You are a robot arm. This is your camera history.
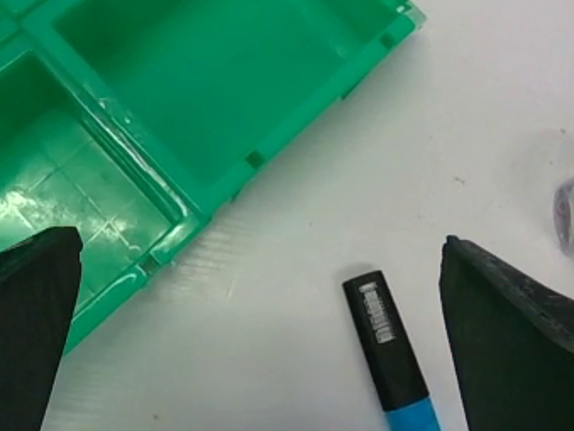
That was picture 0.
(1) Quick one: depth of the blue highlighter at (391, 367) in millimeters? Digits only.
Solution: 362
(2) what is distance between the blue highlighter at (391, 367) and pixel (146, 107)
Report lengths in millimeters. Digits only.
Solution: 196
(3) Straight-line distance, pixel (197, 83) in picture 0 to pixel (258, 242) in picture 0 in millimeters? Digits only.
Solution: 96
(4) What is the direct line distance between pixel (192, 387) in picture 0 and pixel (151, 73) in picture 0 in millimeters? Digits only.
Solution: 174
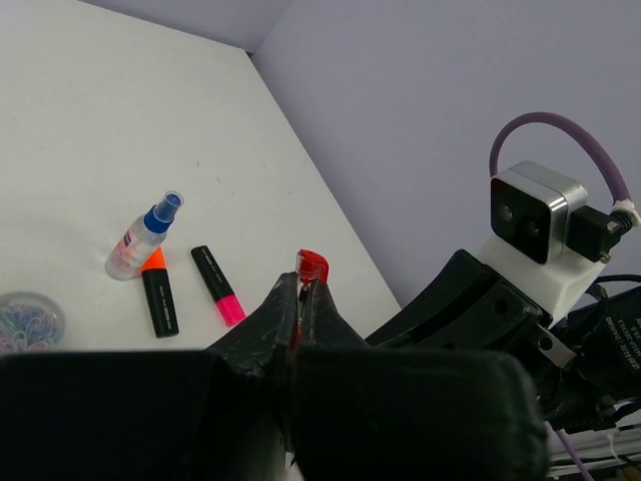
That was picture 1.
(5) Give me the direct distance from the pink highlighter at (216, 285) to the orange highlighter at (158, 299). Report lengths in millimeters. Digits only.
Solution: 75
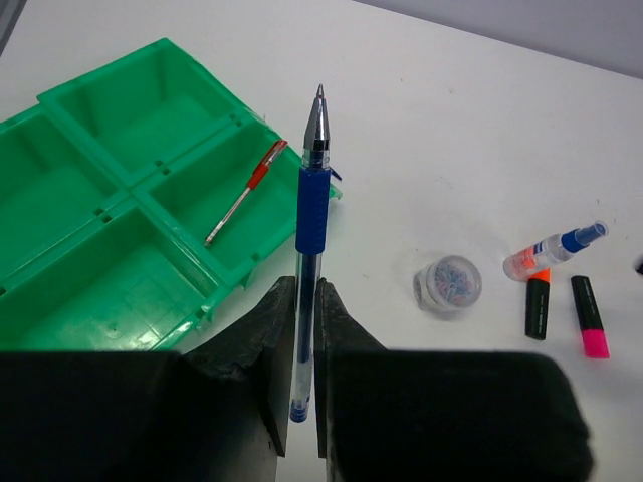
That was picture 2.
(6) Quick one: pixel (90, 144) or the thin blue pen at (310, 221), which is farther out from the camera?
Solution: pixel (90, 144)
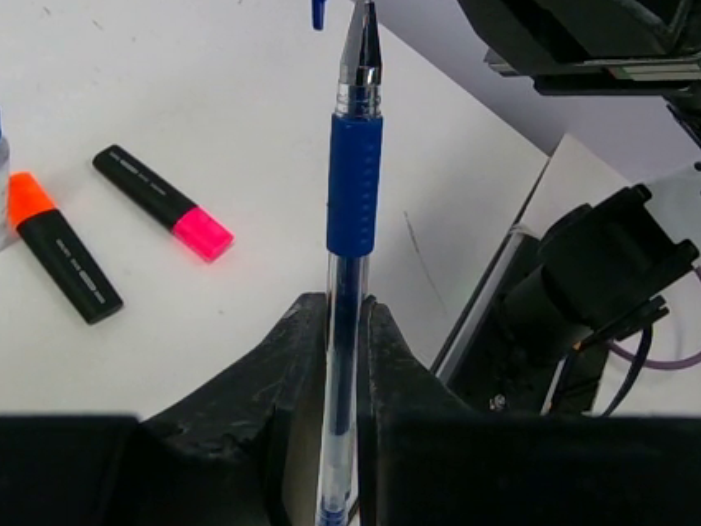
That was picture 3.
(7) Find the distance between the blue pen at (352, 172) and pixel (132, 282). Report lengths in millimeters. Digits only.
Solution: 308
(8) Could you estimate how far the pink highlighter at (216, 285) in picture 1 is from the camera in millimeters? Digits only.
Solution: 467
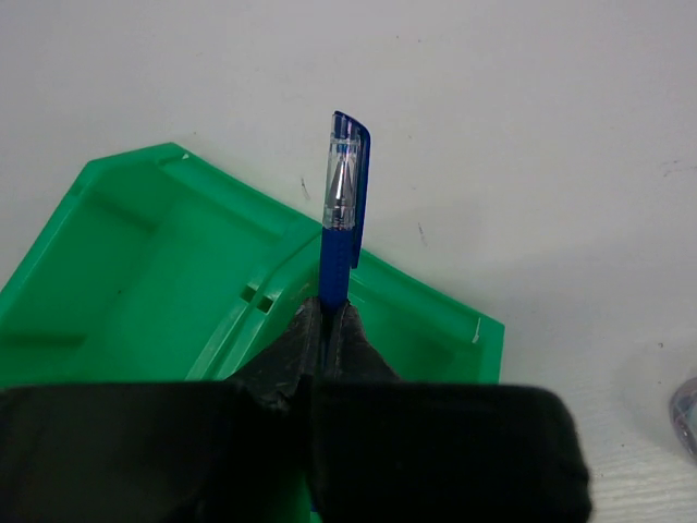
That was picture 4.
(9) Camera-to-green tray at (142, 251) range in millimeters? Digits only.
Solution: 293
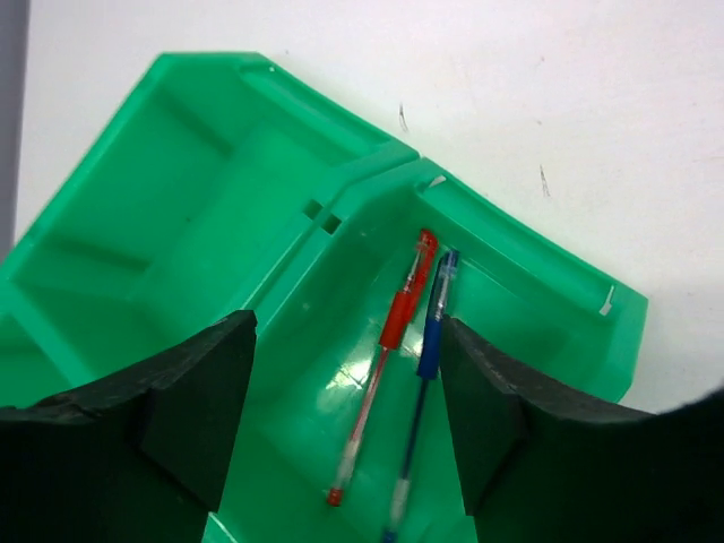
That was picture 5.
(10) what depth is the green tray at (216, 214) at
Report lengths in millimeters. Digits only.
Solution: 277
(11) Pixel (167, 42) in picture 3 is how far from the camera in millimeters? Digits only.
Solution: 535
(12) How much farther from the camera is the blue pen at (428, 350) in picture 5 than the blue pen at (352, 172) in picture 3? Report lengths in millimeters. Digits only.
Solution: 95
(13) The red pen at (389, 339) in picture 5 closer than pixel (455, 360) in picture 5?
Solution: No
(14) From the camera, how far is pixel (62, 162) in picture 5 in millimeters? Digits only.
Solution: 328
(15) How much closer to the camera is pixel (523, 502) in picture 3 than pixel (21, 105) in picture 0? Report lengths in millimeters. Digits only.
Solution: 292
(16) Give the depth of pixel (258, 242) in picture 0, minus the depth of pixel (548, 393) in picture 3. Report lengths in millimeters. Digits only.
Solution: -114
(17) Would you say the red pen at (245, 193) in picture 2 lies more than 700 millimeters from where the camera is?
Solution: No
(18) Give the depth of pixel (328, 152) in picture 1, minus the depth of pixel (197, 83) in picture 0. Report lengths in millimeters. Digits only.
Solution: 450
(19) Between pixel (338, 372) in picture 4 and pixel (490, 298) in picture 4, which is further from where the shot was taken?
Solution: pixel (490, 298) in picture 4
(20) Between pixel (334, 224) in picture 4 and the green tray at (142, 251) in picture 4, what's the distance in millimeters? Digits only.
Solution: 207
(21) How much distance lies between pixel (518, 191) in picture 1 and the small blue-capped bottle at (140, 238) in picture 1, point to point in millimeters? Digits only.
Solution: 309
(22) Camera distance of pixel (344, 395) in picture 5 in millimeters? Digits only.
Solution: 237
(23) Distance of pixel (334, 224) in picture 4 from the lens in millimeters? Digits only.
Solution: 139
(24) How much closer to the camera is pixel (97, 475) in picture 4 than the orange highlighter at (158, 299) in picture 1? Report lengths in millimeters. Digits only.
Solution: 376
